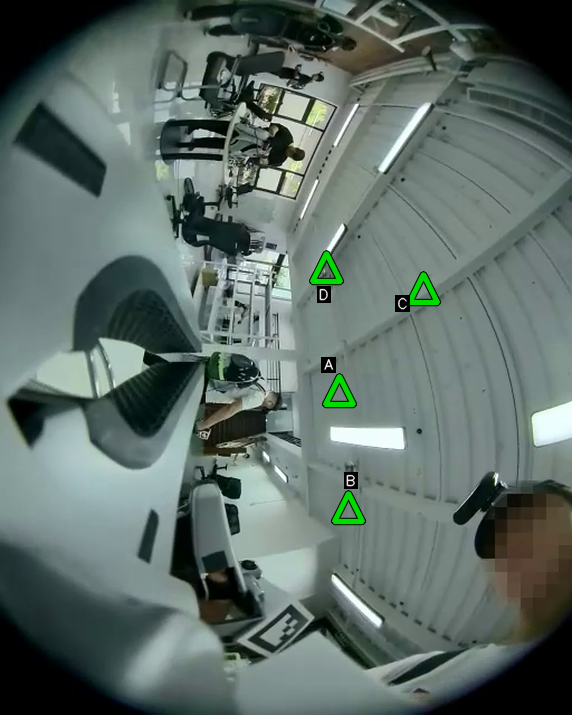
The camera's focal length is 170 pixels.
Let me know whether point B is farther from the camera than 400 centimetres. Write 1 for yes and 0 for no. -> 0
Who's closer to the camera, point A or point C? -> Point C.
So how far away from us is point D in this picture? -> 338 centimetres.
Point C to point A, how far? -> 209 centimetres.
